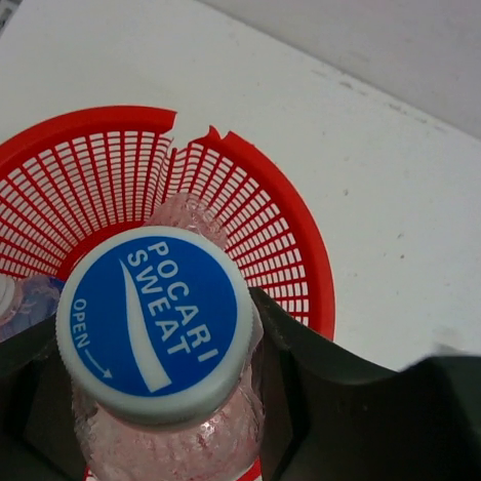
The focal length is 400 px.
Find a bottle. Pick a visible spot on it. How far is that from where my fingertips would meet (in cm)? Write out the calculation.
Where the fingertips would meet: at (175, 295), depth ≈ 14.9 cm
Bottle: at (160, 325), depth ≈ 8.2 cm
Ahead = object depth − fingertip depth = 8.2 − 14.9 = -6.7 cm
Right of the fingertips ≈ 0.0 cm
Down from the fingertips ≈ -0.1 cm
Distance = √(ahead² + right² + down²) = √((-6.7)² + 0.0² + (-0.1)²) = 6.7 cm
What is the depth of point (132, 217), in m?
0.43
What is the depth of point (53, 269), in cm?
40.4
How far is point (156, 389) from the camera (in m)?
0.07
